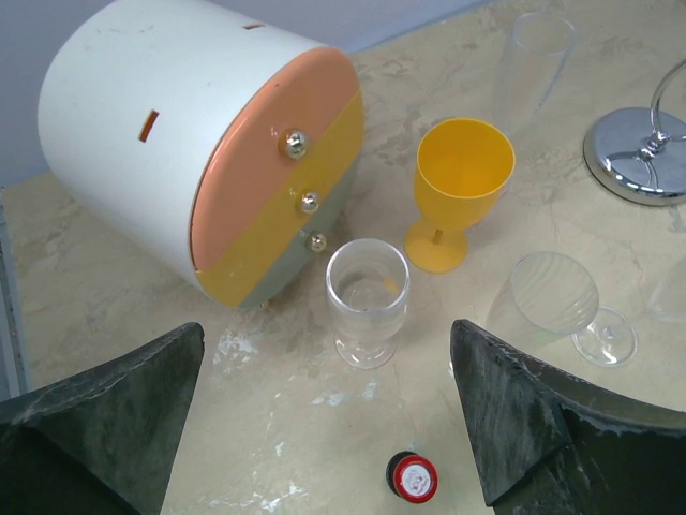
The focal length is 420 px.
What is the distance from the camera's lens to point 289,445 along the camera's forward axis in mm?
415

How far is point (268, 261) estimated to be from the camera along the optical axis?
1.243 feet

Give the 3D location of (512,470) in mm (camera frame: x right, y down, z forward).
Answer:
(38, 48, 95)

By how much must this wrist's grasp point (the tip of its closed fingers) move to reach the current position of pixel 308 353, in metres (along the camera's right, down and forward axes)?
(-0.035, 0.075, 0.304)

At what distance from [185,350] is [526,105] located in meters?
0.40

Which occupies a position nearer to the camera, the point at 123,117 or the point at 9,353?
the point at 123,117

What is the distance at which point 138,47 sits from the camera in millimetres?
295

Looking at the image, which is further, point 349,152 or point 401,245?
point 401,245

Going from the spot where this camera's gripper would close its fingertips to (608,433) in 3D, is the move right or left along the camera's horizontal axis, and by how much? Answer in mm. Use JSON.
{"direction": "right", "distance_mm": 46}

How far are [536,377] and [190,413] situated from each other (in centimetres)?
41.8

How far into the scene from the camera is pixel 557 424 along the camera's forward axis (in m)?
0.07

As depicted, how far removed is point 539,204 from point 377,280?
30.1 centimetres

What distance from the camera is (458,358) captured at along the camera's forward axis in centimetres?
13.9

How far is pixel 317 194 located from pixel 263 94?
118 millimetres

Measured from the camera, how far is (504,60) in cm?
37.3

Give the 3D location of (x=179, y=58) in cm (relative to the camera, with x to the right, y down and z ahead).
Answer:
(-11.7, -14.1, 28.7)

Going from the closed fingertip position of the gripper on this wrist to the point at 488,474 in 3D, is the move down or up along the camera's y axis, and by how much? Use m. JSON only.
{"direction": "down", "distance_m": 0.033}

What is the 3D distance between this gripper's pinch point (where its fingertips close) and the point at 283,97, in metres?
0.20

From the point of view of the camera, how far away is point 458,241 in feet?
1.63

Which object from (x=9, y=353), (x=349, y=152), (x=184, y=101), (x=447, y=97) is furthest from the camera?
(x=447, y=97)

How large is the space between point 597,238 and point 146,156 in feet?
1.61

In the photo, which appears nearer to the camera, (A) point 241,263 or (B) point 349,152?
(A) point 241,263

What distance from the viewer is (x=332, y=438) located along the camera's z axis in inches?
16.40

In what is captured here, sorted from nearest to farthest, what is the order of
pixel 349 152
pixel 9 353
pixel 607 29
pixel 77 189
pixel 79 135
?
pixel 79 135 < pixel 77 189 < pixel 349 152 < pixel 9 353 < pixel 607 29

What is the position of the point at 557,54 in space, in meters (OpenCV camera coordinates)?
(0.172, -0.169, 0.338)

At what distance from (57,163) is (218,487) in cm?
32.4

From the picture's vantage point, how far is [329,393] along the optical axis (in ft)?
1.43
